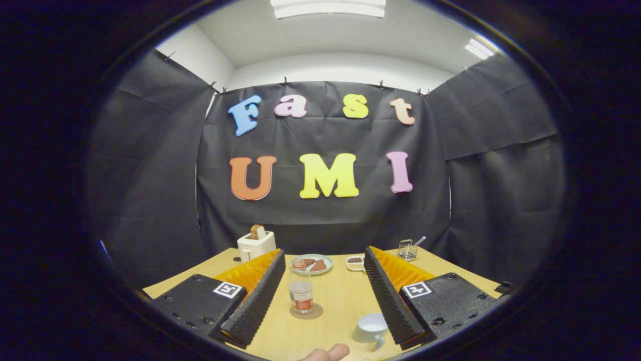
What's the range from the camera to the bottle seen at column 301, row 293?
30.4 cm

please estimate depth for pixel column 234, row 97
103.7 cm

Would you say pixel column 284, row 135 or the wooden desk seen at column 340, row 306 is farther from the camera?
Pixel column 284, row 135

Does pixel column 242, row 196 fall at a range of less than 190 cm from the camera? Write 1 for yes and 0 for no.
1

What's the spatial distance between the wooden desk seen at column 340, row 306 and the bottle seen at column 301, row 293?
17.0 cm

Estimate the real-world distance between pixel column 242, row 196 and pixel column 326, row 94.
103.2 cm

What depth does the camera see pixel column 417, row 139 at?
101.7 cm

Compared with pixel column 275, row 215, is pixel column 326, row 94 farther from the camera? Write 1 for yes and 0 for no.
1

